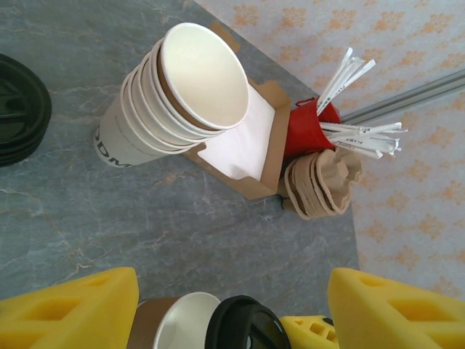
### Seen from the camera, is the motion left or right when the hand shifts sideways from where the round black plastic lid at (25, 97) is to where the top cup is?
right

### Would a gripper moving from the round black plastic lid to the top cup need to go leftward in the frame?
no

